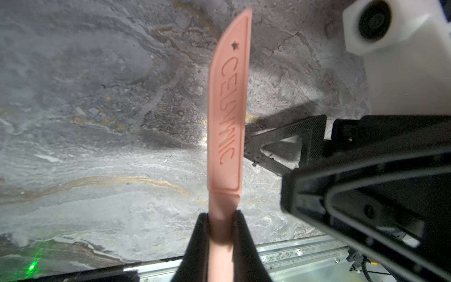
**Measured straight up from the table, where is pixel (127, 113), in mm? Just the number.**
0

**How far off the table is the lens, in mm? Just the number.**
117

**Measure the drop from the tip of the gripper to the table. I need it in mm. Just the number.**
56

